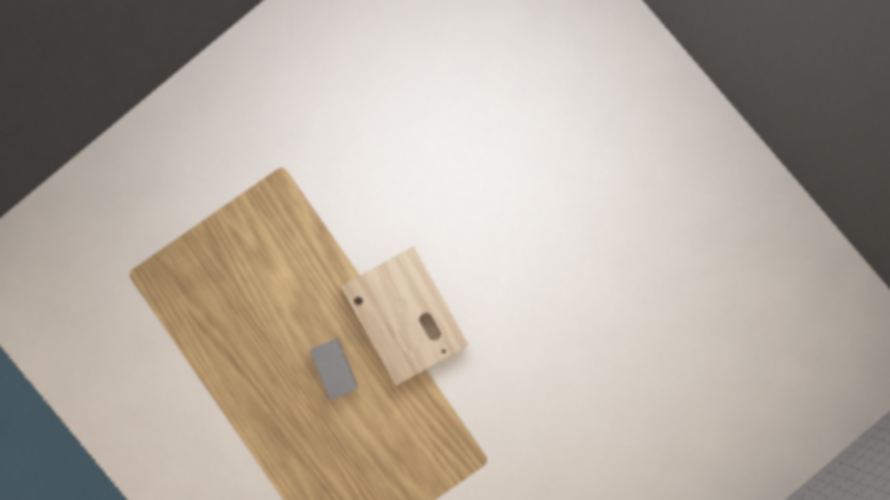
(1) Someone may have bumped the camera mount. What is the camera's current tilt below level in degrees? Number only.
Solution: 84
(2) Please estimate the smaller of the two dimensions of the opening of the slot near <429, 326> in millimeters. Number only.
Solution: 22
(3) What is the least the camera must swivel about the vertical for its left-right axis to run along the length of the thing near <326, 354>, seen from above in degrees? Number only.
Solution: 67
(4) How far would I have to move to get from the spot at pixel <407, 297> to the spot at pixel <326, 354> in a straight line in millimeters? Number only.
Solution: 159
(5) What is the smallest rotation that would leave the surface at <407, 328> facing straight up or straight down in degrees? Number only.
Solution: 8
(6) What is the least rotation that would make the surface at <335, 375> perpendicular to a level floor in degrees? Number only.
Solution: 90
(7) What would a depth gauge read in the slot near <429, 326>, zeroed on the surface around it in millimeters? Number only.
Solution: 38
